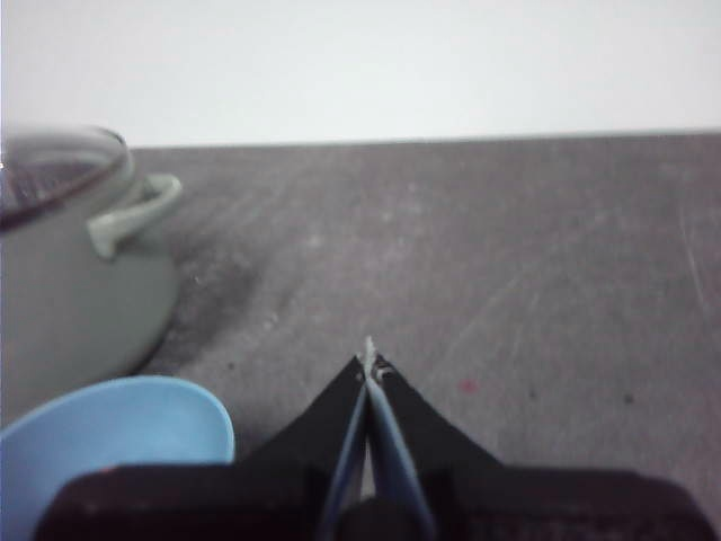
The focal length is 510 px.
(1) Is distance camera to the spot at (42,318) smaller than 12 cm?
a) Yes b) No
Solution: b) No
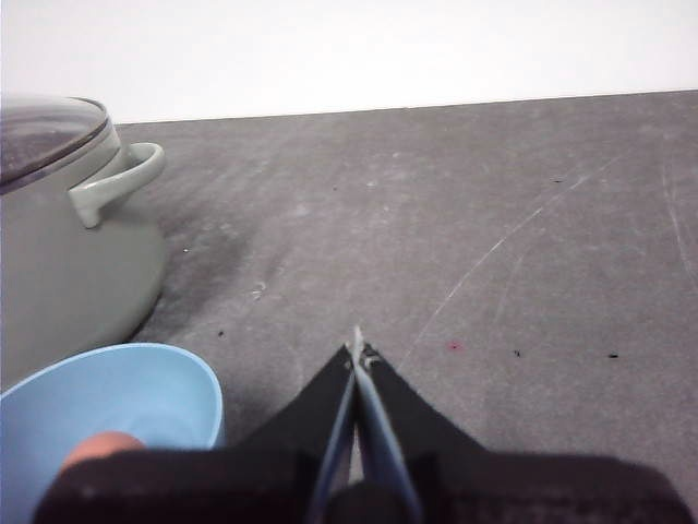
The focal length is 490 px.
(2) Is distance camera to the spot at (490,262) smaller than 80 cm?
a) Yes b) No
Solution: a) Yes
